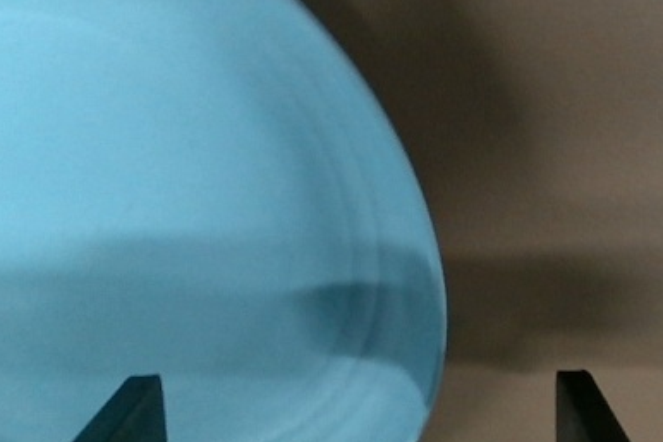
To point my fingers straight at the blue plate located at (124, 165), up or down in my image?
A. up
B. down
A. up
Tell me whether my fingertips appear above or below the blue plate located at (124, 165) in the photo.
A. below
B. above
A. below
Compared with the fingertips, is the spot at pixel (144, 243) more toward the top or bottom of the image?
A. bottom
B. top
B. top
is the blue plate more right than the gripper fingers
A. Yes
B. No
B. No
